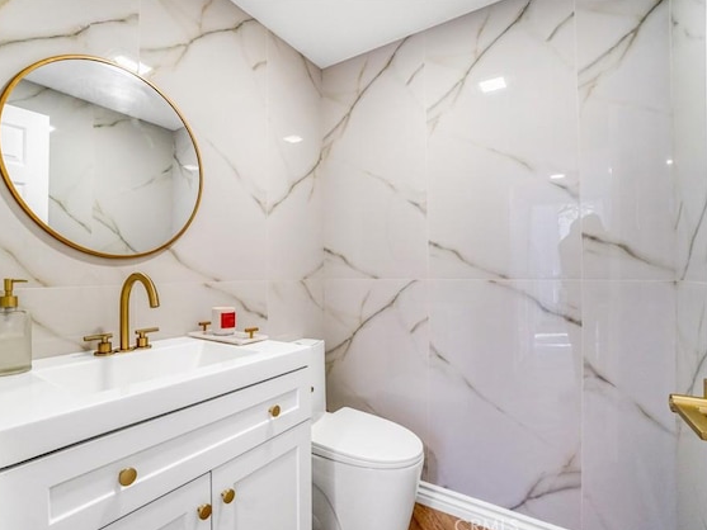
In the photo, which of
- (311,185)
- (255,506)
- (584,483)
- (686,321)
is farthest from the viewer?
(311,185)

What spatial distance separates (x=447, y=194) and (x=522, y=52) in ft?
2.10

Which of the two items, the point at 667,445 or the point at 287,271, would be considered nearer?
the point at 667,445

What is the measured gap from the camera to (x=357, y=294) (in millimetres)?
1940

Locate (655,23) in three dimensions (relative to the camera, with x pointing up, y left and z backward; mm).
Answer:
(852, -1059, -1341)

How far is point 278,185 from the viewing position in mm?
1773

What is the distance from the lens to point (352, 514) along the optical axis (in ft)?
4.23

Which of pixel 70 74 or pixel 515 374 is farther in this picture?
pixel 515 374

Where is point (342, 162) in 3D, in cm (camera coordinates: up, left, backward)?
(56, 7, -200)

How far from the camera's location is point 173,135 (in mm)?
1306

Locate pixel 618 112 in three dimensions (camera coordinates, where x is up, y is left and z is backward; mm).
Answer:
(565, -974, -1396)

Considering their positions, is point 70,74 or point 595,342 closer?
point 70,74

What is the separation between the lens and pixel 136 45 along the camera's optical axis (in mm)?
1212

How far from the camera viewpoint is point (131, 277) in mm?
1072

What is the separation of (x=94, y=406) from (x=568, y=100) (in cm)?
180

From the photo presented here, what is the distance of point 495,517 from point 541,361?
707mm

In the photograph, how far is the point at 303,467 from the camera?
109cm

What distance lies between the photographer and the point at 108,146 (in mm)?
1142

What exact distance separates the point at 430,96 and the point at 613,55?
0.69 meters

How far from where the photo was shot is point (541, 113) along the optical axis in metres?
1.52

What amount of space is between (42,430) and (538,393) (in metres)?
1.60

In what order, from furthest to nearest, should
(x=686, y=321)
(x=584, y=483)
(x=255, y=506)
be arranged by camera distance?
(x=584, y=483) > (x=686, y=321) > (x=255, y=506)

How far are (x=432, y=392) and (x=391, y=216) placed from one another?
2.89 ft
